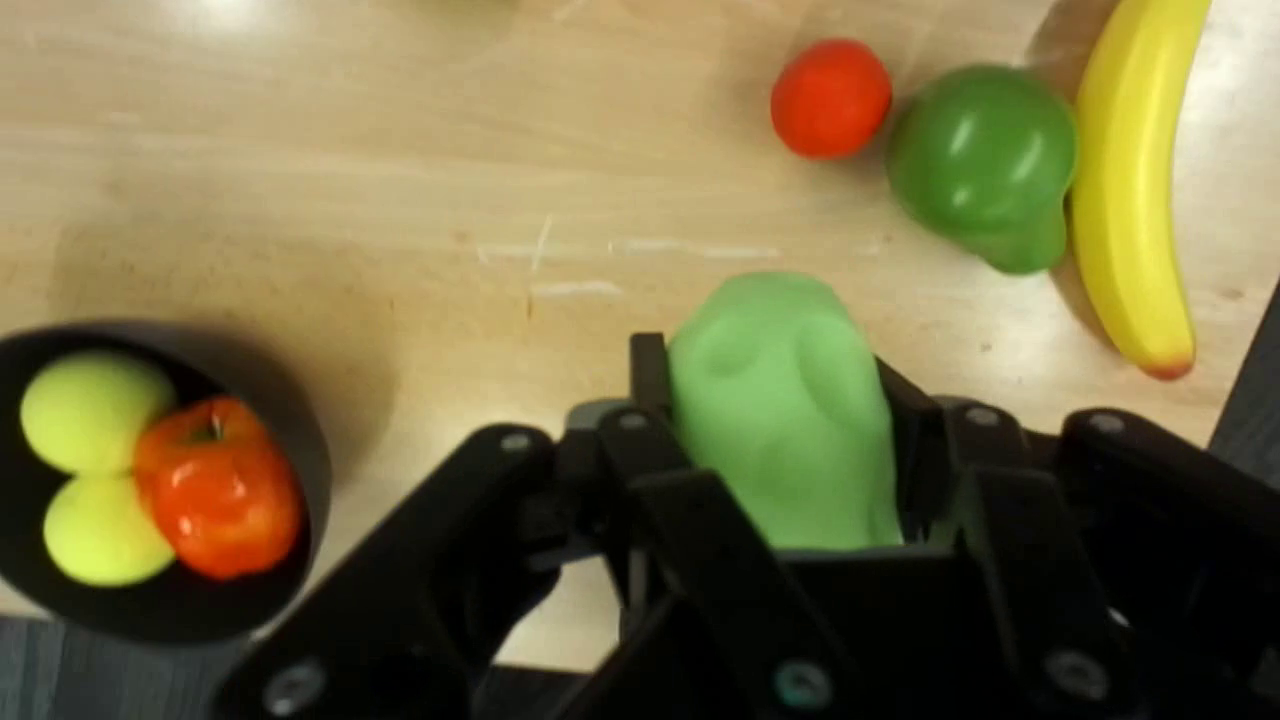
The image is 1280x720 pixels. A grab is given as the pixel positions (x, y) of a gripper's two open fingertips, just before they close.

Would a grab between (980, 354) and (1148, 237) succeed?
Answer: No

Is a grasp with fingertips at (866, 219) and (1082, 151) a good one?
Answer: Yes

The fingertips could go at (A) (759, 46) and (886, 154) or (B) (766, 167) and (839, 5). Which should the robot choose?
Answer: B

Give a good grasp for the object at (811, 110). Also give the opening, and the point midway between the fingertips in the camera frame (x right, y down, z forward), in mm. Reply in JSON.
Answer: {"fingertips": [[794, 178], [854, 12]], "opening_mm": 66, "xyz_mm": [72, -106, 295]}

